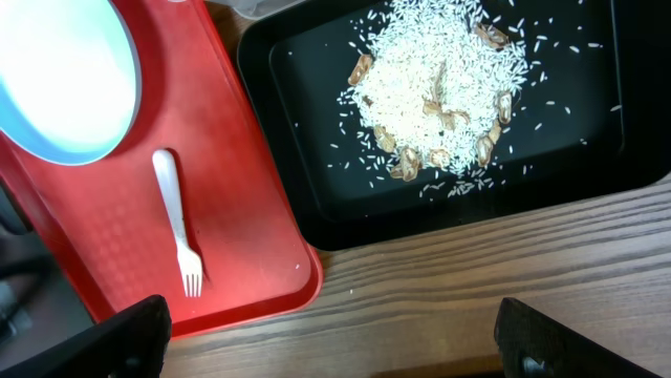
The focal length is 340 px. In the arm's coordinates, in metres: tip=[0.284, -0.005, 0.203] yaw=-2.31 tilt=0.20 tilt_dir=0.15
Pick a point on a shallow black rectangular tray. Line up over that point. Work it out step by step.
Shallow black rectangular tray: at (297, 57)
Where the gripper would land: (372, 157)
Error right in the picture ~ -0.064 m
Error up in the picture ~ 0.081 m
Picture right, in the arm's axes = (cos(yaw), sin(yaw)) = (cos(-2.31), sin(-2.31)) = (-0.674, -0.739)
Picture up, in the arm's axes = (-sin(yaw), cos(yaw)) = (0.739, -0.674)
Move = error right * picture right + error up * picture up = -0.064 * (-0.674, -0.739) + 0.081 * (0.739, -0.674) = (0.103, -0.007) m
New position = tip + move = (0.284, -0.005) + (0.103, -0.007) = (0.387, -0.012) m
Distance to move = sqrt(0.103**2 + (-0.007)**2) = 0.103 m
Lined up before moving (within 0.02 m)? 0.103 >= 0.02, so no
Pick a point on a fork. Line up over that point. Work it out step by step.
Fork: at (190, 261)
Where the gripper would land: (372, 157)
Error right in the picture ~ -0.187 m
Error up in the picture ~ -0.122 m
Picture right, in the arm's axes = (cos(yaw), sin(yaw)) = (cos(-2.31), sin(-2.31)) = (-0.674, -0.739)
Picture up, in the arm's axes = (-sin(yaw), cos(yaw)) = (0.739, -0.674)
Move = error right * picture right + error up * picture up = -0.187 * (-0.674, -0.739) + (-0.122) * (0.739, -0.674) = (0.036, 0.220) m
New position = tip + move = (0.284, -0.005) + (0.036, 0.220) = (0.320, 0.215) m
Distance to move = sqrt(0.036**2 + 0.220**2) = 0.223 m
Lined up before moving (within 0.02 m)? 0.223 >= 0.02, so no
